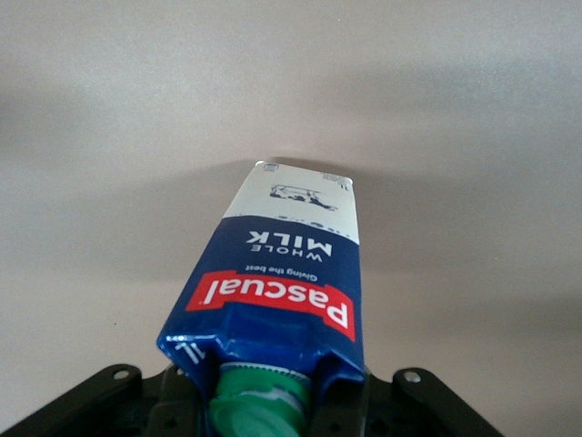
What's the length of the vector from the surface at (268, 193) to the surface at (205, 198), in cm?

~12.0 centimeters.

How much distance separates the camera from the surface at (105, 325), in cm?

~35.1 centimeters.

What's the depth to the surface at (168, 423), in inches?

~3.3 inches.

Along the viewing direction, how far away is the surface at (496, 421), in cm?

~38.8 centimeters.

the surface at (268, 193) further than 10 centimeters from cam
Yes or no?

Yes.

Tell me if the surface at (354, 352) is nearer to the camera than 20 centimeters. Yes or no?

Yes.

